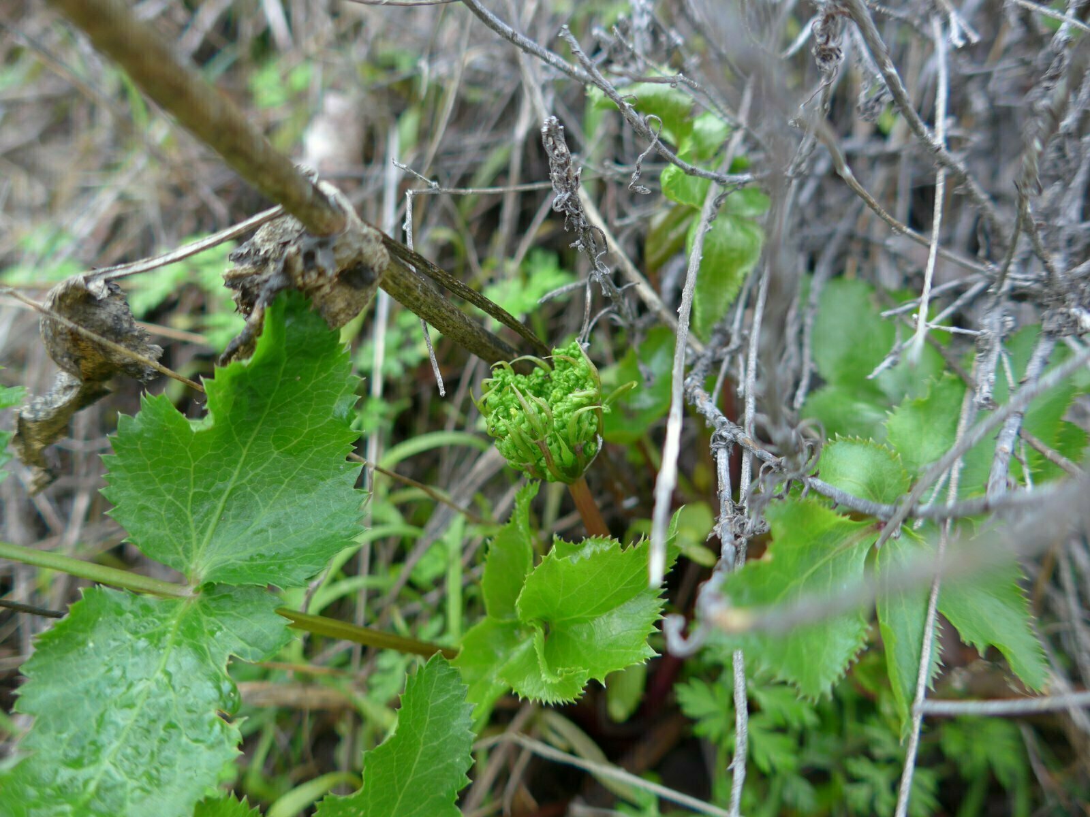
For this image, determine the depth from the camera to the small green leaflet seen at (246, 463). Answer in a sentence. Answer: From the lens, the small green leaflet seen at (246, 463) is about 17.2 centimetres away.
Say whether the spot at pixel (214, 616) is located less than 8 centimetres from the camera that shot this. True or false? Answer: false
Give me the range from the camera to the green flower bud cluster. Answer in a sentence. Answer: Seen from the camera, the green flower bud cluster lies at a depth of 17.1 centimetres.
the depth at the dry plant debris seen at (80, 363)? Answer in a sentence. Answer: The image puts the dry plant debris seen at (80, 363) at a depth of 17.8 centimetres.
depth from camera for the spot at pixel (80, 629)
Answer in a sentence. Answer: From the lens, the spot at pixel (80, 629) is about 16.5 centimetres away.
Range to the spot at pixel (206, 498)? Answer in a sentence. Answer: Along the camera's viewing axis, the spot at pixel (206, 498) is 17.5 centimetres out.
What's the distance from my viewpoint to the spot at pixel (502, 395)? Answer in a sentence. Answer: The estimated depth of the spot at pixel (502, 395) from the camera is 17.9 centimetres.
